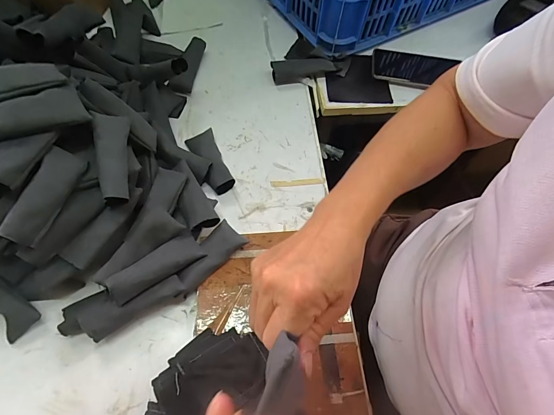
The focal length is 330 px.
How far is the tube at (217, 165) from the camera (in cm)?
46.8
